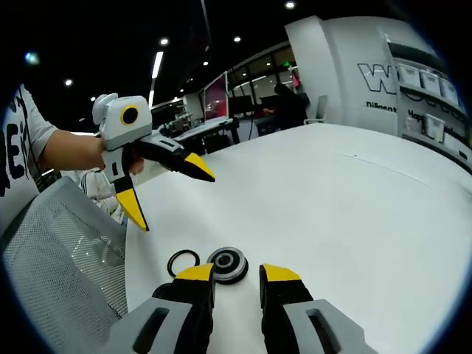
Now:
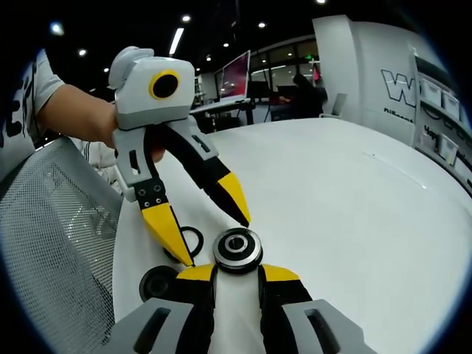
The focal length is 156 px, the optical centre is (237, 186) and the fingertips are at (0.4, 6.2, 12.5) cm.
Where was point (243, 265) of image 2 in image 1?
[230, 277]
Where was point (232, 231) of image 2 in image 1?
[221, 250]
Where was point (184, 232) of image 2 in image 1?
[183, 255]
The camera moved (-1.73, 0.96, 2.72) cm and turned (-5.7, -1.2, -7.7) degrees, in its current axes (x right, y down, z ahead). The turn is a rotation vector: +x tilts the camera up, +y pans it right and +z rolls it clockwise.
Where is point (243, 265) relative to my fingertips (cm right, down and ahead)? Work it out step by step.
In image 1: (230, 277)
Lens distortion: too large to triangulate
Estimated depth ≈ 11.2 cm
Right of the camera ≈ 0.5 cm
Down from the camera ≈ 6.2 cm
From the fingertips = (right, down, depth) - fingertips = (0.5, 6.2, 11.2) - (0.4, 6.2, 12.5) = (0.1, 0.0, -1.3) cm
Would the fingertips close on that exact spot? yes
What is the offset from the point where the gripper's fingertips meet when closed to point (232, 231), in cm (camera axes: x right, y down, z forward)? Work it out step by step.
In image 1: (221, 250)
Lens distortion: too large to triangulate
Estimated depth ≈ 13.8 cm
Right of the camera = (x - centre x) × depth / focal length = (232 - 237) × 13.8 / 156 = -0.4 cm
Down from the camera = (y - centre y) × depth / focal length = (231 - 186) × 13.8 / 156 = 4.0 cm
From the fingertips = (right, down, depth) - fingertips = (-0.4, 4.0, 13.8) - (0.4, 6.2, 12.5) = (-0.8, -2.2, 1.3) cm
Would the fingertips close on that exact spot? no
